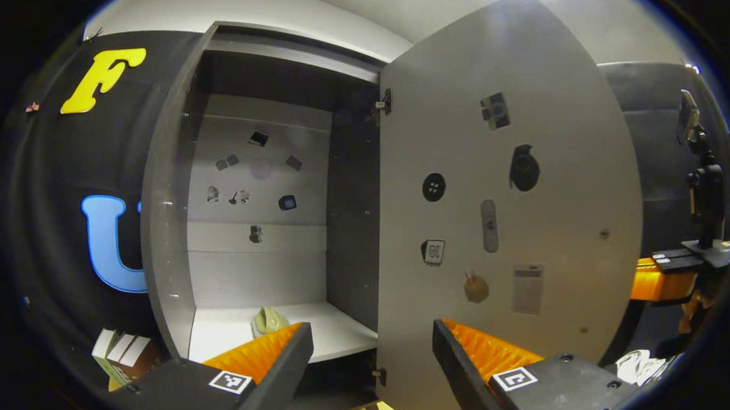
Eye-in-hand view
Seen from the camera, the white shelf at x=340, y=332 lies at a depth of 431 mm.
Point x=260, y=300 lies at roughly 537 mm from the camera.
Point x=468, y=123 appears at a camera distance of 275 mm.
